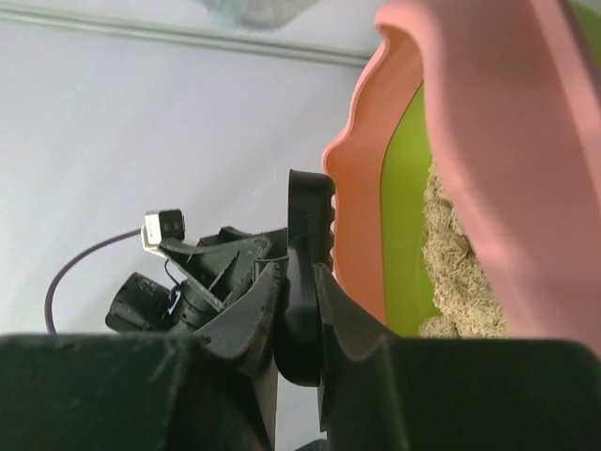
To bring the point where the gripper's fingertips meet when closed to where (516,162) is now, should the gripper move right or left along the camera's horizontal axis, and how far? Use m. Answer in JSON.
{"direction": "right", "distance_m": 0.099}

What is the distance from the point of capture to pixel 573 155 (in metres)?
0.164

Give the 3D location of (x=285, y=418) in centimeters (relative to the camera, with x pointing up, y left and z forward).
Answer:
(-41.2, 3.7, 78.5)

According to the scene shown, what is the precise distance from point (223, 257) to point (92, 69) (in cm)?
65.2

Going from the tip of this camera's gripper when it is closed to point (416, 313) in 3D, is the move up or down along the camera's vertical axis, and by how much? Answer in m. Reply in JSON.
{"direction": "down", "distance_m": 0.074}

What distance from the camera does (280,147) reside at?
0.819 meters

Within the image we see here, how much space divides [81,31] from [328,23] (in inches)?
20.59

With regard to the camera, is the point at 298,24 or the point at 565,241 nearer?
the point at 565,241

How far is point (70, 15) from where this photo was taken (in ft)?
2.440

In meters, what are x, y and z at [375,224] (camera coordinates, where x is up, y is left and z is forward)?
(0.005, -0.085, 0.424)

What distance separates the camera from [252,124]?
2.664ft

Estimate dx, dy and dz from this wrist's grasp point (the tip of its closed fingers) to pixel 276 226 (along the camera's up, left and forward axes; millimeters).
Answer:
(20, 54, 657)

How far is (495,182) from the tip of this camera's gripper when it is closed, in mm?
95

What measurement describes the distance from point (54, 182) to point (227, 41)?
1.543 feet

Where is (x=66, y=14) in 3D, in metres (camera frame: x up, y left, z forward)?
(0.438, 0.484, 0.743)

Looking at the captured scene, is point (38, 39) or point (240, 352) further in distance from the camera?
point (38, 39)

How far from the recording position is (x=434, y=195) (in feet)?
1.321

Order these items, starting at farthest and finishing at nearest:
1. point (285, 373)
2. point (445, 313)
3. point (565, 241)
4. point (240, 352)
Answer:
point (445, 313)
point (565, 241)
point (285, 373)
point (240, 352)

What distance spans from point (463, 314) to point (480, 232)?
194 mm

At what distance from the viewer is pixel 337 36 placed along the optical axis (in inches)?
30.12

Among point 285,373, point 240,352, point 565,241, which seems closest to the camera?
point 240,352

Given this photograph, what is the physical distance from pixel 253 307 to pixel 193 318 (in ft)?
1.134

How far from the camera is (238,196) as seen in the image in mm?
800

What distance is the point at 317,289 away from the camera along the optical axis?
0.113 metres

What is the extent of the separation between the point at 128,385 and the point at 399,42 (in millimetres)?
299

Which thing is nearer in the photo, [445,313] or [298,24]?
[445,313]

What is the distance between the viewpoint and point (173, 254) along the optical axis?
0.382 metres
